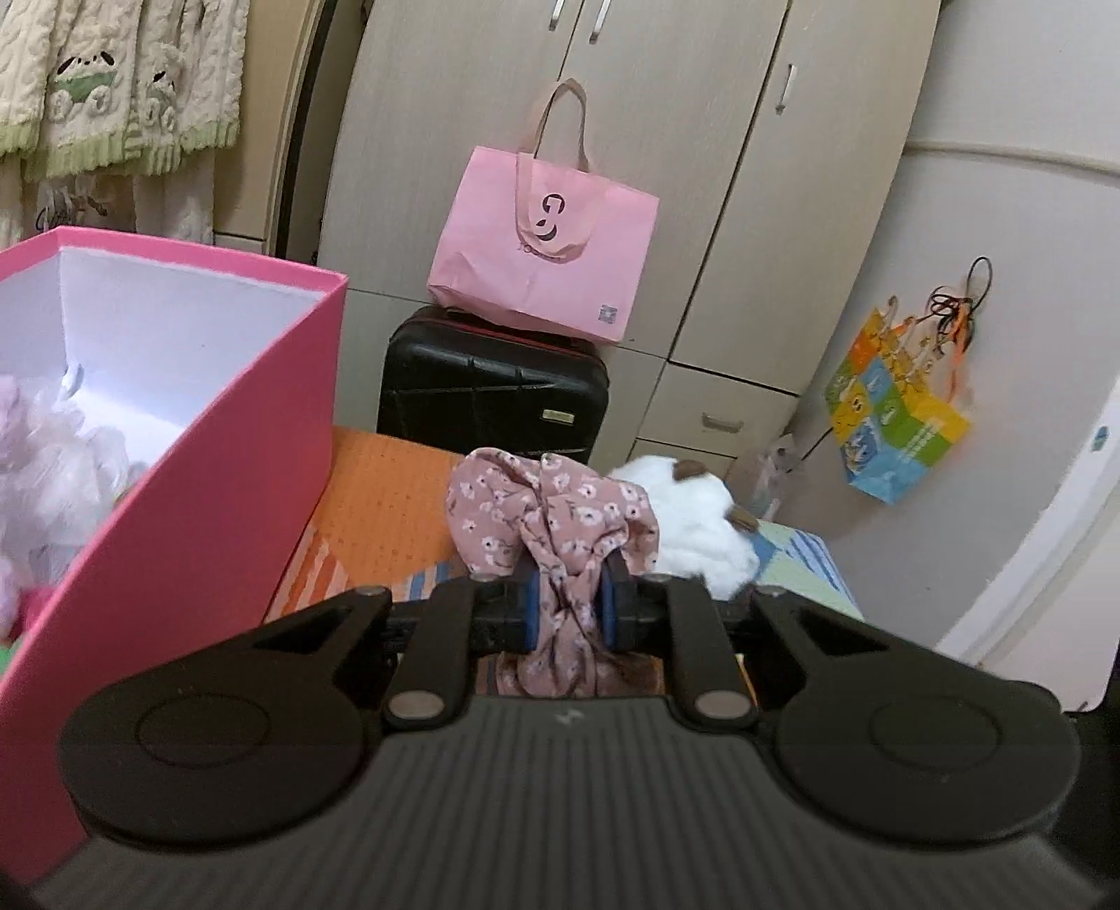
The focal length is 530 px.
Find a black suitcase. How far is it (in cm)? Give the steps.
Position in the image: (489, 391)
Opposite edges: (384, 364), (603, 418)
Size in the image = sqrt((603 - 384)^2 + (418 - 364)^2) = 226 px
Real size: about 34.7 cm
Distance from the camera = focal length * real size / size in the image = 530 * 34.7 / 226 = 81.4 cm
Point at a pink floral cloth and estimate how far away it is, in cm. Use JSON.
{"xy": [552, 522], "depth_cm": 14.4}
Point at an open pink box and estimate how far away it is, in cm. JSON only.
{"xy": [188, 448], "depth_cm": 10.0}
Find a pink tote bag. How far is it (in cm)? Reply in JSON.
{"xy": [542, 245], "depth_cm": 77.1}
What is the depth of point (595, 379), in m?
0.81
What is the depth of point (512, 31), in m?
0.68
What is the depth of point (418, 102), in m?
0.73
